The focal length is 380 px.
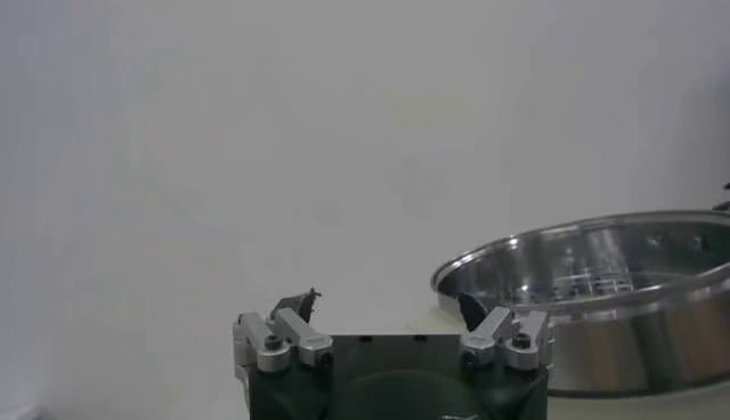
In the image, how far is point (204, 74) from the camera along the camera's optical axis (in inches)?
23.24

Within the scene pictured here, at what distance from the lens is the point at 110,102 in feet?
1.87

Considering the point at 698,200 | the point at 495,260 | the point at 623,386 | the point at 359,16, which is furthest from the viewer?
the point at 698,200

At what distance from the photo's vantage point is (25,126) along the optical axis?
21.80 inches

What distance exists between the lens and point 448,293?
1.416 ft

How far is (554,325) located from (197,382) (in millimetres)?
587

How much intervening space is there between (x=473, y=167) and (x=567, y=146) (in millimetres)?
208

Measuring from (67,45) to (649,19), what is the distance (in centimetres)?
105.8

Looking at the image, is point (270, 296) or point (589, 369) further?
point (270, 296)

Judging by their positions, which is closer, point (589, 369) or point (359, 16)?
point (589, 369)

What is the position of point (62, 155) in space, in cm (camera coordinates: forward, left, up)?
(56.6, 46.0, 9.2)

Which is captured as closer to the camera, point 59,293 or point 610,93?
point 59,293

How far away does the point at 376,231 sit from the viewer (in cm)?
66.4

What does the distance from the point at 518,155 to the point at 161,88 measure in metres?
0.63

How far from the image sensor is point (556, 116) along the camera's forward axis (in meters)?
0.73

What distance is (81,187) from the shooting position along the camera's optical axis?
575 mm

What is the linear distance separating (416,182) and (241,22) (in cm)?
38.9

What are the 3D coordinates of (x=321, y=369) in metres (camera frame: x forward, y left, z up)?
(0.154, 0.018, -0.063)

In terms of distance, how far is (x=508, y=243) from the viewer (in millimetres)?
505

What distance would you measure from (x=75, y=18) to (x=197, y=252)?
389 mm

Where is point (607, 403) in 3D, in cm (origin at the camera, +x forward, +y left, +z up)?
(25.9, -16.8, -13.0)

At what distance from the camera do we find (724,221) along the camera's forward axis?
37.4 centimetres

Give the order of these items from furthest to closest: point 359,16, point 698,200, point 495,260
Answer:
point 698,200 → point 359,16 → point 495,260
